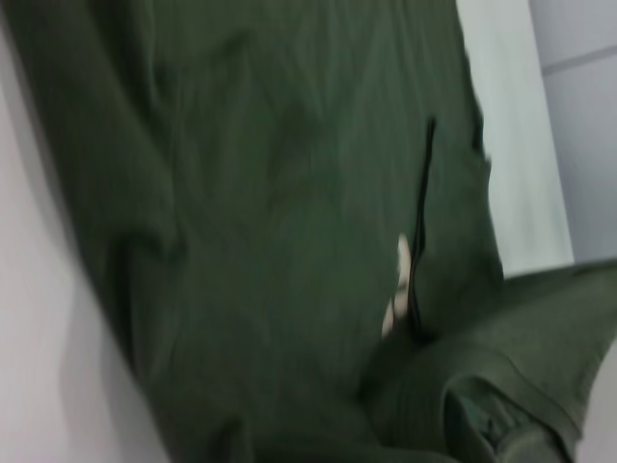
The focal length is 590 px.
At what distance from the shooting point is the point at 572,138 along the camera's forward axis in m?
0.823

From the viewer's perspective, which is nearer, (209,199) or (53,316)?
(53,316)

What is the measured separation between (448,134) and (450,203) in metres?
0.058

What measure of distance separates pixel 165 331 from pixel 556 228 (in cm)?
65.5

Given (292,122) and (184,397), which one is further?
(292,122)

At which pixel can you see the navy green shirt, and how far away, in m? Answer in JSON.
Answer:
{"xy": [280, 222], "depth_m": 0.300}

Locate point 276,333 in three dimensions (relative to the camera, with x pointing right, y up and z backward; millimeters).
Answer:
(-13, -48, -285)

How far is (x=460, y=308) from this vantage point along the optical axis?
45.4cm

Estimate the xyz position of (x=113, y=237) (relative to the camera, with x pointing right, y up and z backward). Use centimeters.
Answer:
(-6.9, -0.1, -21.5)

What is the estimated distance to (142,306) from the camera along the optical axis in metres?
0.219

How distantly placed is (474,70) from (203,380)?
0.463 meters

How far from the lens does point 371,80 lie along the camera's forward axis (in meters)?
0.403

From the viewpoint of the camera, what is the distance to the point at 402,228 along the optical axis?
1.345 feet

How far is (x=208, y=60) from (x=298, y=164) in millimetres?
76

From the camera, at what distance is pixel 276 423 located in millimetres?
272

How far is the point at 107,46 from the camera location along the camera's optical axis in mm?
218

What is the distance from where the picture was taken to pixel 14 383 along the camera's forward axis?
19.1 centimetres

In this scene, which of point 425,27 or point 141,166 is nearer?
point 141,166
